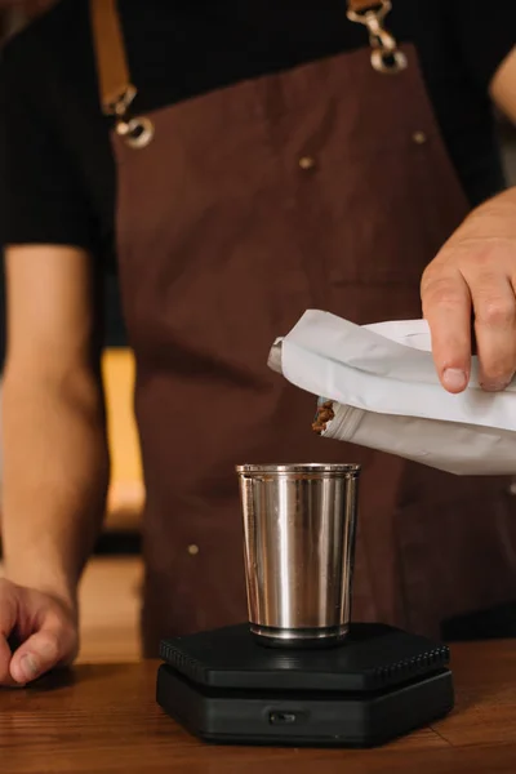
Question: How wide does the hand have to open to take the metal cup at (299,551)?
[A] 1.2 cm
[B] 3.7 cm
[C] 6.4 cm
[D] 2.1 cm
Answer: [C]

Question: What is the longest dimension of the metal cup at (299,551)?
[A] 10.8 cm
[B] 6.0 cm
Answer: [A]

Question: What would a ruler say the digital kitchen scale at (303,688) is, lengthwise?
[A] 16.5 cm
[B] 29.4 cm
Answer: [A]

